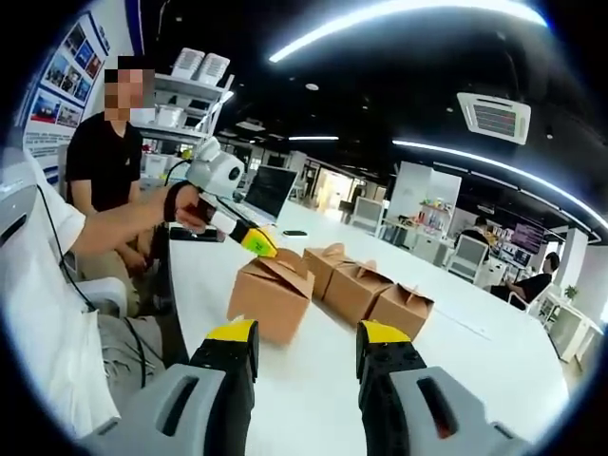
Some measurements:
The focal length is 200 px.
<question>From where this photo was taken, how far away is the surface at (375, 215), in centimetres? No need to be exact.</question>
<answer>291 cm.</answer>
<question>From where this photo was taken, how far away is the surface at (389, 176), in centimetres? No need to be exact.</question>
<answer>505 cm.</answer>
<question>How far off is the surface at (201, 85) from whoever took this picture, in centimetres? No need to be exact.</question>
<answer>150 cm.</answer>
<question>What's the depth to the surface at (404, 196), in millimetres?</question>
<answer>4847 mm.</answer>
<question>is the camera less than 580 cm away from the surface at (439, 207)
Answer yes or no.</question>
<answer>Yes.</answer>
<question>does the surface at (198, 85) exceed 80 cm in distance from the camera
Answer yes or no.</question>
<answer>Yes.</answer>
